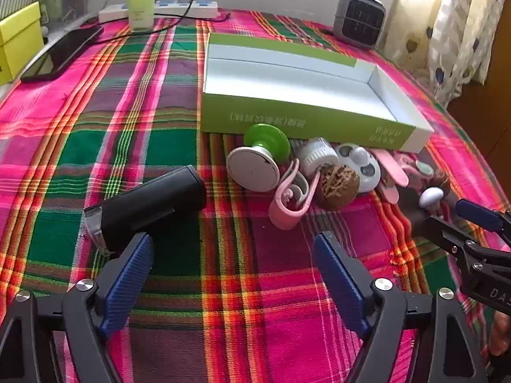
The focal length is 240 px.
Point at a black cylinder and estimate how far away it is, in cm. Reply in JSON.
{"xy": [151, 206], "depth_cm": 11.8}
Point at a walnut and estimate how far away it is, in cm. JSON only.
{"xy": [337, 186], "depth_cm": 14.1}
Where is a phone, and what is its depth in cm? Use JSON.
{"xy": [64, 52], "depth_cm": 25.7}
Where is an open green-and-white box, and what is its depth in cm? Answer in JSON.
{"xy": [296, 87], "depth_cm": 25.6}
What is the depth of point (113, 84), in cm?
22.6
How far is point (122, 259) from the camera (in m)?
0.08
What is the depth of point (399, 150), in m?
0.21
